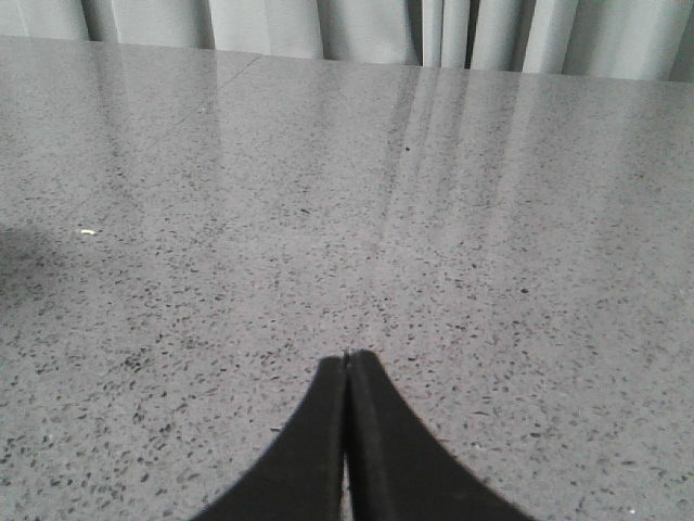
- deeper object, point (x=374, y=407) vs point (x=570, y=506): Point (x=570, y=506).
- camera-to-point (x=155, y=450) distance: 6.7 inches.
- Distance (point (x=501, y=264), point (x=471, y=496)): 8.3 inches.
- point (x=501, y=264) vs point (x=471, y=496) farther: Point (x=501, y=264).
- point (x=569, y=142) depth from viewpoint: 16.4 inches.
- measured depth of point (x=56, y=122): 16.1 inches.
